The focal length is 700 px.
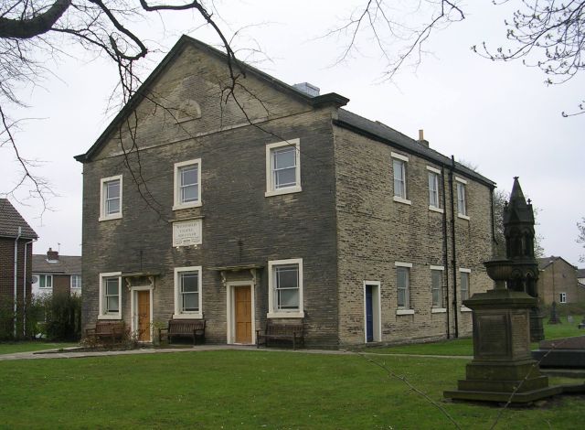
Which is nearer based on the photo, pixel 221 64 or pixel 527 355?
pixel 527 355

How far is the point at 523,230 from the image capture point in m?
26.2

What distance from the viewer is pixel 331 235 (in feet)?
74.3

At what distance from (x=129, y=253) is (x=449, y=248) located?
13539 mm

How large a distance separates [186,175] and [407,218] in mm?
8726

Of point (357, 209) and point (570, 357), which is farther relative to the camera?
point (357, 209)

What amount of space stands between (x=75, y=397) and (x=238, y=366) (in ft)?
17.7

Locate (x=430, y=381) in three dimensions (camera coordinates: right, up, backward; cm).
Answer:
(264, -318, -1345)

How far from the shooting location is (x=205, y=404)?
444 inches

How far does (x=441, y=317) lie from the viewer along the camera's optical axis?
1141 inches

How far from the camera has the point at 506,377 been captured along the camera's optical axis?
1074 centimetres

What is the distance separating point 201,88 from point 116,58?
19.3 meters

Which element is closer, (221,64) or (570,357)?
(570,357)

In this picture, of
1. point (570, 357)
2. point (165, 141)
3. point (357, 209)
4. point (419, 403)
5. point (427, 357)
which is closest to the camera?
point (419, 403)

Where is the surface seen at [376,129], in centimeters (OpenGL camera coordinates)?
(335, 343, -2812)

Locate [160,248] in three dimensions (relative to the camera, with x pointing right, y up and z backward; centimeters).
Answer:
(-523, -132, -2775)

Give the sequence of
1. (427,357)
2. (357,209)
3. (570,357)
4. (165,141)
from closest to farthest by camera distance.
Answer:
(570,357), (427,357), (357,209), (165,141)

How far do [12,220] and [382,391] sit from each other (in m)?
30.8

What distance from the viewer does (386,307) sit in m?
24.9

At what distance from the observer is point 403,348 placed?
77.8 ft

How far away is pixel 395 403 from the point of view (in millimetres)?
10812

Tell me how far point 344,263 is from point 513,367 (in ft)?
40.0

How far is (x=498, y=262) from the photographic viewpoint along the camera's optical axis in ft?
38.1
